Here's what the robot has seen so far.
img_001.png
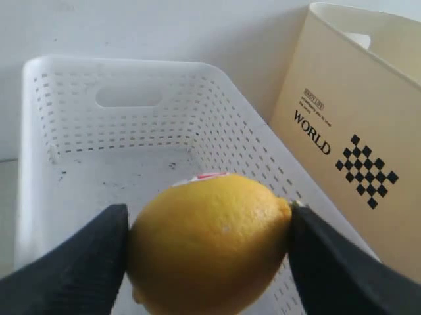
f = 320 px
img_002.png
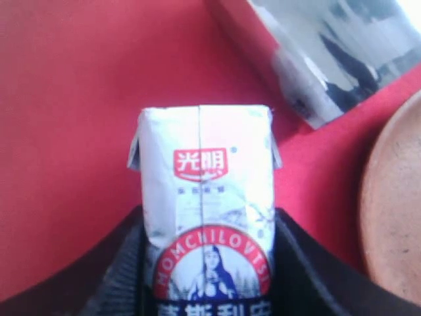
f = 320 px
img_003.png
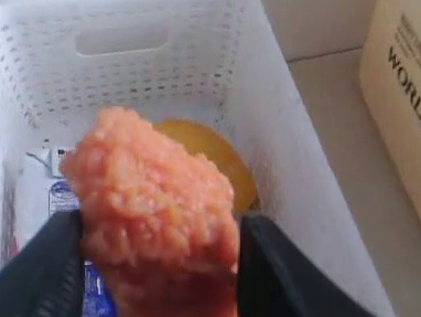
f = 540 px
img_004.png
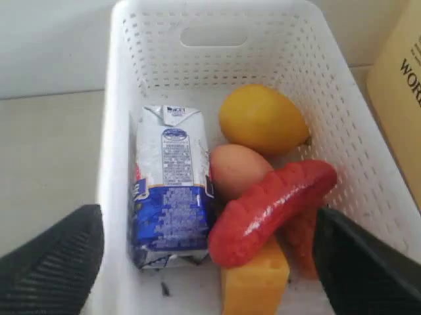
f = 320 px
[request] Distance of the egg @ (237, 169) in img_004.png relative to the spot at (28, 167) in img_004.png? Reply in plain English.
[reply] About 15.5 cm apart.
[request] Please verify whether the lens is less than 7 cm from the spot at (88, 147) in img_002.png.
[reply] No
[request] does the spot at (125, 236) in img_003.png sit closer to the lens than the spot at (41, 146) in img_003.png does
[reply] Yes
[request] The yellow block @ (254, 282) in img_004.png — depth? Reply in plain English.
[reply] I'd say 16.8 cm.
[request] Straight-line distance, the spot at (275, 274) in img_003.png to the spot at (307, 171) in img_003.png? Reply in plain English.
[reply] Roughly 14.3 cm.
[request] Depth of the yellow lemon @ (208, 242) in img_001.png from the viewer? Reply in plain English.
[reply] Depth: 9.4 cm.
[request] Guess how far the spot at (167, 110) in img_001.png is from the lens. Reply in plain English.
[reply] Estimated at 28.3 cm.
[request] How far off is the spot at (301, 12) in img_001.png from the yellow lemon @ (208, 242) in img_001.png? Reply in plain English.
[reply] Roughly 26.8 cm in a straight line.
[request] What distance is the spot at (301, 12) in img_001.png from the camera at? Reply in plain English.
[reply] About 30.0 cm from the camera.
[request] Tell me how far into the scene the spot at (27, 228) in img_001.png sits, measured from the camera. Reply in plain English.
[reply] About 12.4 cm from the camera.
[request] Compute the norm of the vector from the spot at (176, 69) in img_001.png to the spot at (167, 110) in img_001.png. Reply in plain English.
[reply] Approximately 3.9 cm.
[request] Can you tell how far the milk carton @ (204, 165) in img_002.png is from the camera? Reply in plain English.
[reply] About 9.2 cm.
